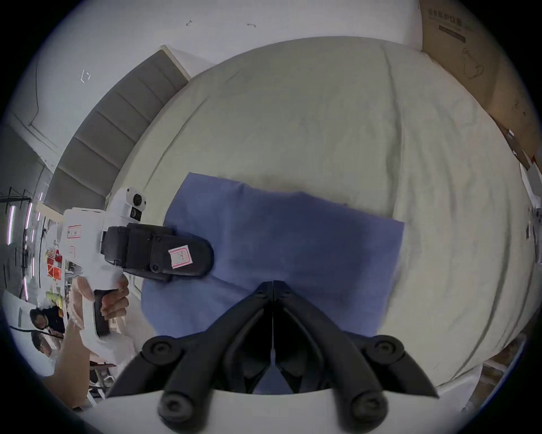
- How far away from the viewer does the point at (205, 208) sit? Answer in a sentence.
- I'd say 19.2 cm.
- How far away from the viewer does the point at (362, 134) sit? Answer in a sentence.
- I'd say 17.1 cm.
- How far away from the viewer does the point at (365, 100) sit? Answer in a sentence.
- I'd say 18.9 cm.
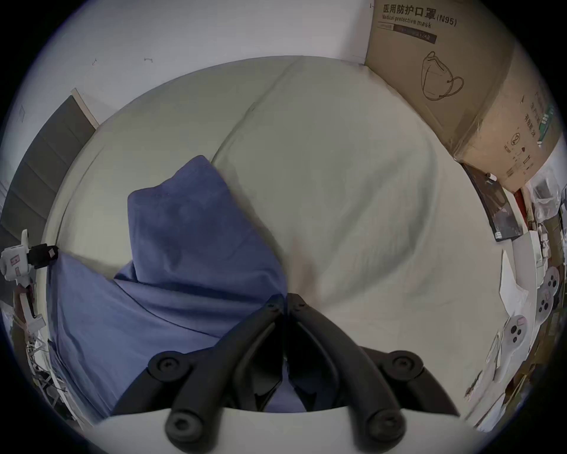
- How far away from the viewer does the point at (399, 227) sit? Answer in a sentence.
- I'd say 13.4 cm.
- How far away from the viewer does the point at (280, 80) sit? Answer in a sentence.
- I'd say 27.4 cm.
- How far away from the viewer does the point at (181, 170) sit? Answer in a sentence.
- I'd say 16.4 cm.
